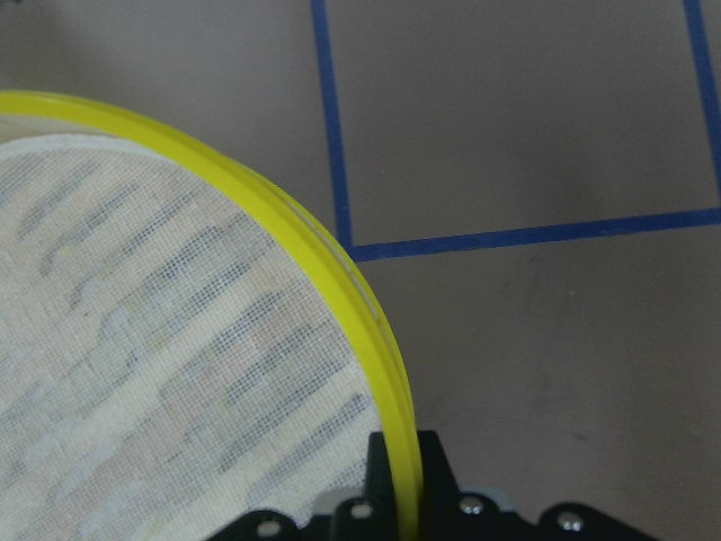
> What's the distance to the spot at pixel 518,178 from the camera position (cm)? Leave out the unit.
32.8
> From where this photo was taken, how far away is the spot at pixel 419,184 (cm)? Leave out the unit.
33.4
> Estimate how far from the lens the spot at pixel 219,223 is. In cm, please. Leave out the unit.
15.5
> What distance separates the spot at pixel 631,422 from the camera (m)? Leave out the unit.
0.308
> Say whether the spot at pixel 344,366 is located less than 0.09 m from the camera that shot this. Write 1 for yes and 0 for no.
0
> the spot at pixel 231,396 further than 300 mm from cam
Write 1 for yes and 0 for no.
0
